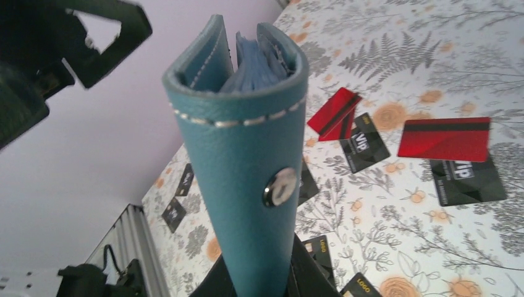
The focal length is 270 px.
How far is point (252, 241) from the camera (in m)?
0.05
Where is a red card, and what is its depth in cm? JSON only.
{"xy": [442, 138], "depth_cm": 30.1}
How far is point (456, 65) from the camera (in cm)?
33.3
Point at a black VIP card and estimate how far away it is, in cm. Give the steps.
Pixel: (366, 151)
Opposite edges: (344, 151), (378, 134)
Apparent size = √((378 − 344)² + (151 − 134)²) = 38 px
Physical size ≈ 5.0 cm
Distance = focal length × physical size ÷ apparent size = 270 × 5.0 ÷ 38 = 35.5 cm
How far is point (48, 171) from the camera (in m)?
0.61
